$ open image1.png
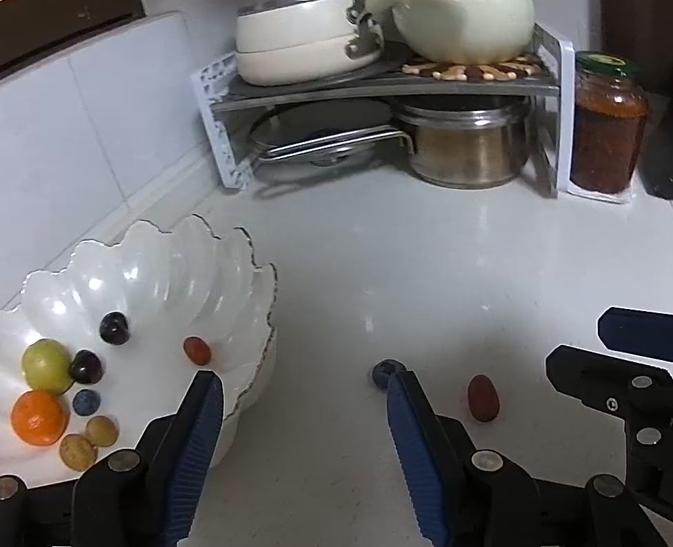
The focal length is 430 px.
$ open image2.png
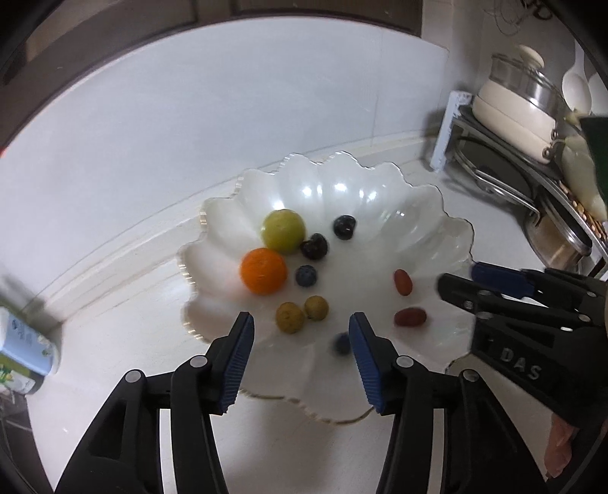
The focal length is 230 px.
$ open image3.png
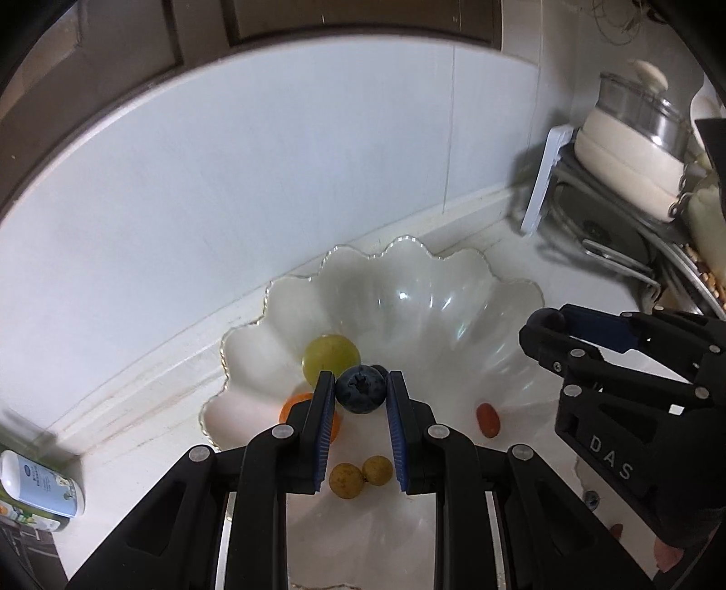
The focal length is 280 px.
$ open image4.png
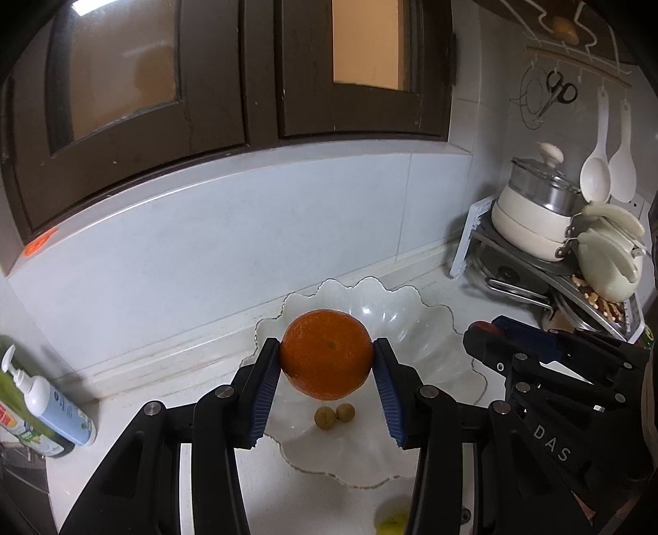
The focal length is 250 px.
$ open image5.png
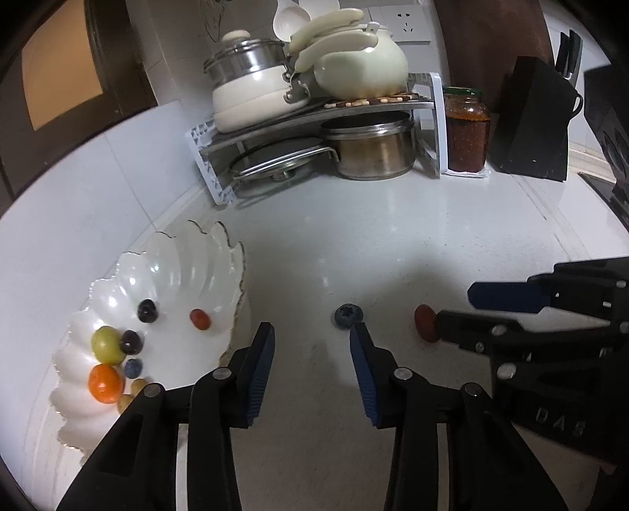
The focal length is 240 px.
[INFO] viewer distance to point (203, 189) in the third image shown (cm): 15.4
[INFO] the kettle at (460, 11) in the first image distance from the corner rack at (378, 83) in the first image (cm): 11.4
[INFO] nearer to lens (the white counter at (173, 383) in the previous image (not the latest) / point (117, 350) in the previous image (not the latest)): point (117, 350) in the previous image (not the latest)
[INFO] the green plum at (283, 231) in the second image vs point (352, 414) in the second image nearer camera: point (352, 414) in the second image
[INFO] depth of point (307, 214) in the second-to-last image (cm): 30.6
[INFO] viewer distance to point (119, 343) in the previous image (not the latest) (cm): 25.5
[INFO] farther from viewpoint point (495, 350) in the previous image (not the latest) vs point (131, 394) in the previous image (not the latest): point (131, 394) in the previous image (not the latest)
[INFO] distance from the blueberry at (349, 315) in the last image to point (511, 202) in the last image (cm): 29.7
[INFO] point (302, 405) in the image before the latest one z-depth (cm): 28.3
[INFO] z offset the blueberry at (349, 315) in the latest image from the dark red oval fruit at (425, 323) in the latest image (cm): 2.6
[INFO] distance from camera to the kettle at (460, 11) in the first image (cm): 33.8
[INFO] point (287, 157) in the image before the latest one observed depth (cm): 26.6
